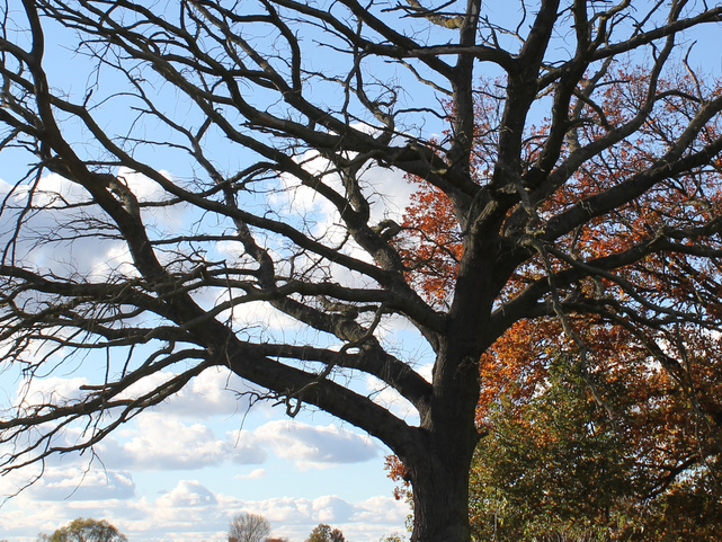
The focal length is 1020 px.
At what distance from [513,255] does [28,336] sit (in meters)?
5.89

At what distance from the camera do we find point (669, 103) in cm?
1674

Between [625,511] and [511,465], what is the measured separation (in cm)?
242

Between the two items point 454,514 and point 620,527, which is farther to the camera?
point 620,527

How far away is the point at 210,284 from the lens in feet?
41.8

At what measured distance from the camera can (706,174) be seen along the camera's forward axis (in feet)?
62.2

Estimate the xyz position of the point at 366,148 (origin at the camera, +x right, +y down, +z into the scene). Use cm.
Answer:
(9, -152, 1248)

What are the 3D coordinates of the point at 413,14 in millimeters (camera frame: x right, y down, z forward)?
(680, -3272, 12713)

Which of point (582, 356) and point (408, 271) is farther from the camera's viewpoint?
point (408, 271)

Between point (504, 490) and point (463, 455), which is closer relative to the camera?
point (463, 455)

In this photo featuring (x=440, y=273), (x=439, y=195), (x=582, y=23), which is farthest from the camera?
(x=439, y=195)

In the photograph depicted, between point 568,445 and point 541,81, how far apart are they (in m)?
6.14

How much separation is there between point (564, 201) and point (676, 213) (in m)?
2.15

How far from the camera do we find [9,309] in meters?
12.4

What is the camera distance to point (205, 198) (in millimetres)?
12654

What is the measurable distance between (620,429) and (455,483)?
5.11 m

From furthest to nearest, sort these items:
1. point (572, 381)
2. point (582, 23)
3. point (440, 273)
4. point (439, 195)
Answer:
point (439, 195)
point (440, 273)
point (572, 381)
point (582, 23)

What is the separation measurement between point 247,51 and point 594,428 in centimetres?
800

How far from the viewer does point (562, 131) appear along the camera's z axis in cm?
1238

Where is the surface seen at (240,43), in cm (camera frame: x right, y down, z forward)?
(-149, -286, 1276)

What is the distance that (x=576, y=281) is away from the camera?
45.9 ft

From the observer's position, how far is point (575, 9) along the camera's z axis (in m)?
11.8

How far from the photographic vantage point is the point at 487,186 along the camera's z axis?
12.4 meters
